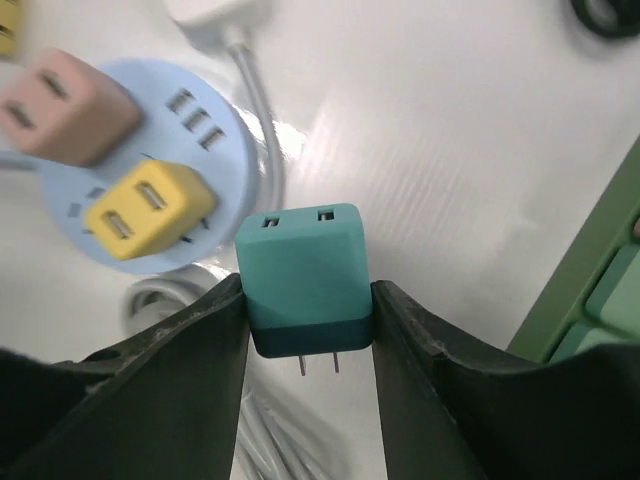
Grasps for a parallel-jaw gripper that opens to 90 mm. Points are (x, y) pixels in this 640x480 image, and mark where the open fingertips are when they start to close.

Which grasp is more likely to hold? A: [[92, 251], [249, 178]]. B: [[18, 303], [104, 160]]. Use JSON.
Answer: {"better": "A", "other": "misses"}

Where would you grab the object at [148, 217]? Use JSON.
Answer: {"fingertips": [[131, 168], [204, 250]]}

